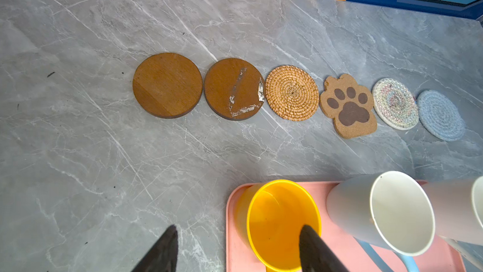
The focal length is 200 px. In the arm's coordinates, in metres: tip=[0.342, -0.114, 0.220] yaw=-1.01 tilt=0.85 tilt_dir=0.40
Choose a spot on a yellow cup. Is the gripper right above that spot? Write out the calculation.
Yellow cup: pixel (277, 207)
Where the gripper would land: (210, 216)
Error right in the image ≈ 0.095 m
Error up in the image ≈ 0.012 m
Image right, in the arm's axes = (cos(yaw), sin(yaw)) = (cos(-1.01), sin(-1.01)) = (0.532, -0.847)
Image up, in the arm's axes = (-sin(yaw), cos(yaw)) = (0.847, 0.532)
Move = error right × image right + error up × image up = 0.095 × (0.532, -0.847) + 0.012 × (0.847, 0.532) = (0.061, -0.074) m
Target = tip + move = (0.342, -0.114) + (0.061, -0.074) = (0.403, -0.188) m
Distance to move = √(0.061² + (-0.074)²) = 0.096 m
Lined up (within 0.02 m)? 0.096 ≥ 0.02, so no
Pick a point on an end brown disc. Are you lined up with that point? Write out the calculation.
End brown disc: pixel (167, 78)
Where the gripper would land: (210, 216)
Error right in the image ≈ -0.081 m
Error up in the image ≈ 0.196 m
Image right, in the arm's axes = (cos(yaw), sin(yaw)) = (cos(-1.01), sin(-1.01)) = (0.532, -0.847)
Image up, in the arm's axes = (-sin(yaw), cos(yaw)) = (0.847, 0.532)
Move = error right × image right + error up × image up = -0.081 × (0.532, -0.847) + 0.196 × (0.847, 0.532) = (0.123, 0.173) m
Target = tip + move = (0.342, -0.114) + (0.123, 0.173) = (0.465, 0.059) m
Distance to move = √(0.123² + 0.173²) = 0.212 m
Lined up (within 0.02 m)? 0.212 ≥ 0.02, so no
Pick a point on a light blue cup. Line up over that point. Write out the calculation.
Light blue cup: pixel (378, 205)
Where the gripper would land: (210, 216)
Error right in the image ≈ 0.236 m
Error up in the image ≈ 0.013 m
Image right, in the arm's axes = (cos(yaw), sin(yaw)) = (cos(-1.01), sin(-1.01)) = (0.532, -0.847)
Image up, in the arm's axes = (-sin(yaw), cos(yaw)) = (0.847, 0.532)
Move = error right × image right + error up × image up = 0.236 × (0.532, -0.847) + 0.013 × (0.847, 0.532) = (0.137, -0.193) m
Target = tip + move = (0.342, -0.114) + (0.137, -0.193) = (0.479, -0.307) m
Distance to move = √(0.137² + (-0.193)²) = 0.237 m
Lined up before moving (within 0.02 m)? 0.237 ≥ 0.02, so no
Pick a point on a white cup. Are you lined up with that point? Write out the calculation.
White cup: pixel (462, 209)
Where the gripper would land: (210, 216)
Error right in the image ≈ 0.312 m
Error up in the image ≈ 0.008 m
Image right, in the arm's axes = (cos(yaw), sin(yaw)) = (cos(-1.01), sin(-1.01)) = (0.532, -0.847)
Image up, in the arm's axes = (-sin(yaw), cos(yaw)) = (0.847, 0.532)
Move = error right × image right + error up × image up = 0.312 × (0.532, -0.847) + 0.008 × (0.847, 0.532) = (0.173, -0.260) m
Target = tip + move = (0.342, -0.114) + (0.173, -0.260) = (0.515, -0.374) m
Distance to move = √(0.173² + (-0.260)²) = 0.312 m
Lined up (within 0.02 m)? 0.312 ≥ 0.02, so no
